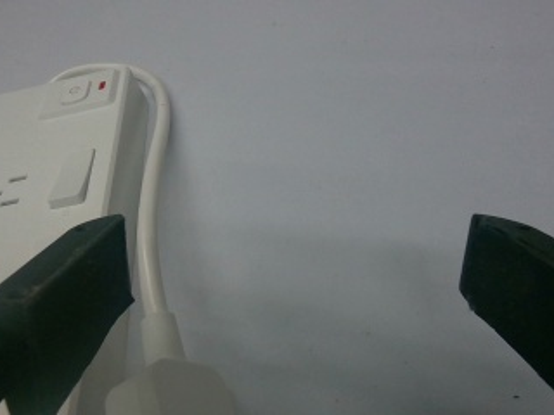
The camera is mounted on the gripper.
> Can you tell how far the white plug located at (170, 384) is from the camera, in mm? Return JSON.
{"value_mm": 92}
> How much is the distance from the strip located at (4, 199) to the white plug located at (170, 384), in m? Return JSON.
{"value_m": 0.112}
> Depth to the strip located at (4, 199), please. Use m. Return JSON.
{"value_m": 0.148}
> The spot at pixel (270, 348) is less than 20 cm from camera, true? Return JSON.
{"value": true}
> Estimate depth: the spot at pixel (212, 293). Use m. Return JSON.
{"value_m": 0.140}
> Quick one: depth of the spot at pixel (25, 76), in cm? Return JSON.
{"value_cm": 25.1}
